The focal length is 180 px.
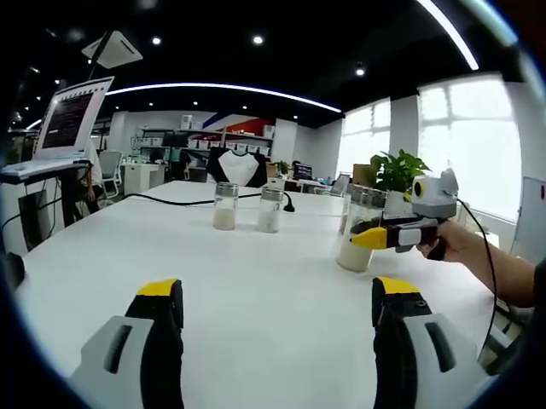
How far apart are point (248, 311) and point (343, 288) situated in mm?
118

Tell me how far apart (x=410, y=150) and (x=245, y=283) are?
296.3 centimetres

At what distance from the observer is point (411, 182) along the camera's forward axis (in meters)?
0.73

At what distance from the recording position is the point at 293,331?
0.12 metres

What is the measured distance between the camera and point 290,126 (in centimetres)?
511.9

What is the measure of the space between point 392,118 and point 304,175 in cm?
204.5

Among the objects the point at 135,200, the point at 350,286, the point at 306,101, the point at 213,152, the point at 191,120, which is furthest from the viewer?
the point at 191,120

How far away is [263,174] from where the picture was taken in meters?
1.37

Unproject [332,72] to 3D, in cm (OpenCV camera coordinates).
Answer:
(95.8, -236.4, 249.0)

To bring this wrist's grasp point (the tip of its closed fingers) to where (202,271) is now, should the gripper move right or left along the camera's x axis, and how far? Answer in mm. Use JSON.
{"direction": "left", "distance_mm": 88}

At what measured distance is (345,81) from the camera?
268.8cm

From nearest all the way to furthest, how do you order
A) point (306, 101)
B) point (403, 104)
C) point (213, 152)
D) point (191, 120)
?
point (213, 152), point (403, 104), point (306, 101), point (191, 120)

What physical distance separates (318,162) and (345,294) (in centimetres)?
527.4

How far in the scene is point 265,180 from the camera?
4.508 feet

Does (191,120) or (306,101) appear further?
(191,120)

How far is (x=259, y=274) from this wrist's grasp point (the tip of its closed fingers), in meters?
0.09

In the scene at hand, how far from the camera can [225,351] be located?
0.295 feet

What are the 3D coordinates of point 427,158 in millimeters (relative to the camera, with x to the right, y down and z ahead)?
(2110, -639, 1830)

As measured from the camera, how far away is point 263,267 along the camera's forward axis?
223mm

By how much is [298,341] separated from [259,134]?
215.62 inches

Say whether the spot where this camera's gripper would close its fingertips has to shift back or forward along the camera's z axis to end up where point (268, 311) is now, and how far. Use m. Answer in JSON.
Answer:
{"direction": "forward", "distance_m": 0.019}

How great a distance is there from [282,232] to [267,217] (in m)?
0.05

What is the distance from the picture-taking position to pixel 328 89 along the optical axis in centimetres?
315.4

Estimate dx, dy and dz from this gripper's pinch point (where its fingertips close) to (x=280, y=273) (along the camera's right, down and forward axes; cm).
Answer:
(0.4, 3.9, 8.9)

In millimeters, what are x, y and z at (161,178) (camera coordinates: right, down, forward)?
(-2571, -538, 3292)

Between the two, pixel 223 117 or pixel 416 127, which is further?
pixel 223 117

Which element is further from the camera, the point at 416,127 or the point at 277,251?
the point at 416,127
